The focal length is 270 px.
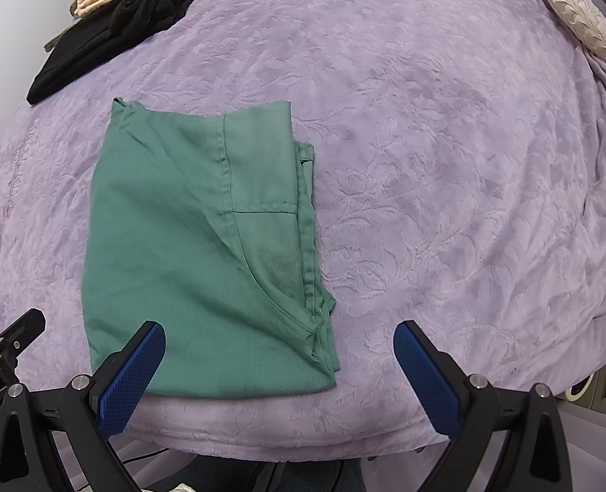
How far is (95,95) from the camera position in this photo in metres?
0.335

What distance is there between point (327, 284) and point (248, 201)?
0.344ft

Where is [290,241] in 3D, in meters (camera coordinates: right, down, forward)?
(-0.010, -0.003, 0.215)

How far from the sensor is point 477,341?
0.214 meters

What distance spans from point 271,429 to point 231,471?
0.279 metres

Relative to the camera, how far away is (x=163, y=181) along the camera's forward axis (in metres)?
0.231

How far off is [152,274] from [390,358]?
0.752ft

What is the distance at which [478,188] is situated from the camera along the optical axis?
0.865 ft

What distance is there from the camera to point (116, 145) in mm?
249

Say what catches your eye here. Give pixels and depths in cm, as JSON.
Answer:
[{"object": "folded cloth", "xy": [197, 254], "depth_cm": 22.5}, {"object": "purple blanket", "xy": [440, 165], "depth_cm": 27.4}]

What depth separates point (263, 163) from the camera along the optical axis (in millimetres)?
232

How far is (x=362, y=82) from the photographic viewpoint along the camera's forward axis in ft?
0.999

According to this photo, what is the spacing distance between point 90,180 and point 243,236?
0.293m

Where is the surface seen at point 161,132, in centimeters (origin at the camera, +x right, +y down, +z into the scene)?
(-15.7, -12.9, 25.7)

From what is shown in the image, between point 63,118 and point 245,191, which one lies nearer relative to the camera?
point 245,191

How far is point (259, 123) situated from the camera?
24.0 centimetres
